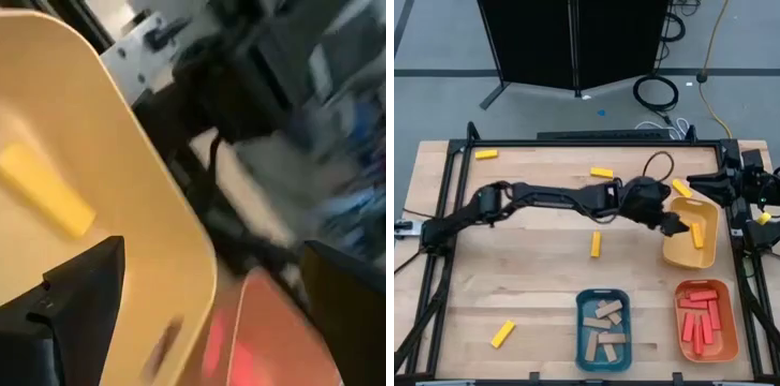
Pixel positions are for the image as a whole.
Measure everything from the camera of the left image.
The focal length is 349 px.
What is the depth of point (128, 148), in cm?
23.4
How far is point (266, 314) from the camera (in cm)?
34.2
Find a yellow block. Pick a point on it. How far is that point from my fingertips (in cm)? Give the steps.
Where the fingertips would meet: pixel (219, 257), depth ≈ 11.0 cm
Yellow block: pixel (43, 190), depth ≈ 23.4 cm
Forward = object depth - fingertip depth = 23.4 - 11.0 = 12.4 cm
Right of the fingertips ≈ -10.7 cm
Down from the fingertips ≈ -2.3 cm
Total distance = √(forward² + right² + down²) = √(12.4² + (-10.7)² + (-2.3)²) = 16.5 cm
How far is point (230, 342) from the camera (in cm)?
23.7
